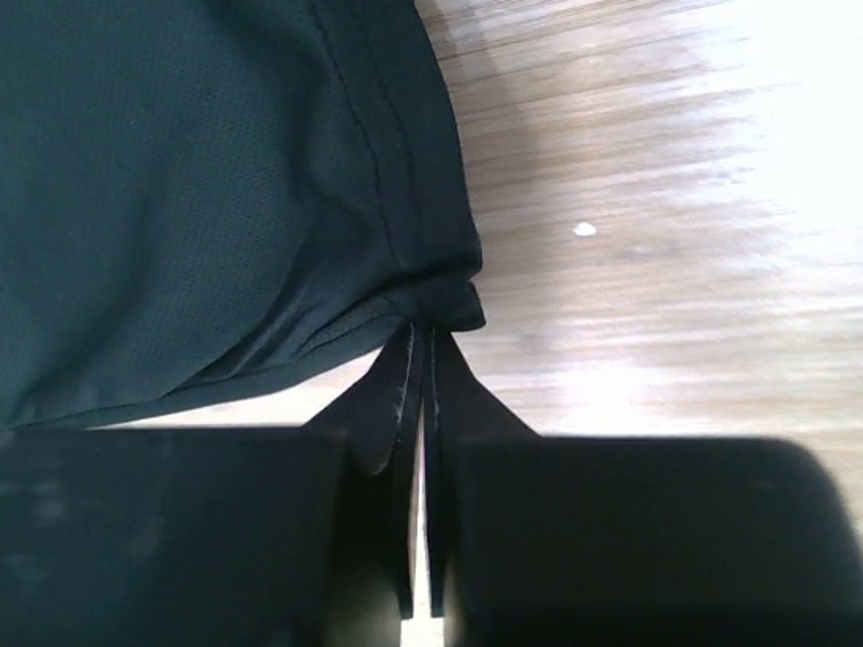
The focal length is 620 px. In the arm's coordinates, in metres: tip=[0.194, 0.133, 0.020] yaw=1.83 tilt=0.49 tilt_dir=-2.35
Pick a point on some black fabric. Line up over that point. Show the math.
Black fabric: at (198, 192)
Where the gripper would land: (430, 328)
Gap right in the picture ≈ -0.056 m
Gap up in the picture ≈ 0.034 m
Picture right, in the arm's axes = (cos(yaw), sin(yaw)) = (cos(1.83), sin(1.83)) = (-0.256, 0.967)
Picture up, in the arm's axes = (-sin(yaw), cos(yaw)) = (-0.967, -0.256)
Move = gap right · picture right + gap up · picture up = -0.056 · (-0.256, 0.967) + 0.034 · (-0.967, -0.256) = (-0.019, -0.063) m
New position = tip + move = (0.194, 0.133) + (-0.019, -0.063) = (0.175, 0.070) m
Length of the move = √((-0.019)² + (-0.063)²) = 0.066 m
Lined up before the move (within 0.02 m)? 0.066 ≥ 0.02, so no
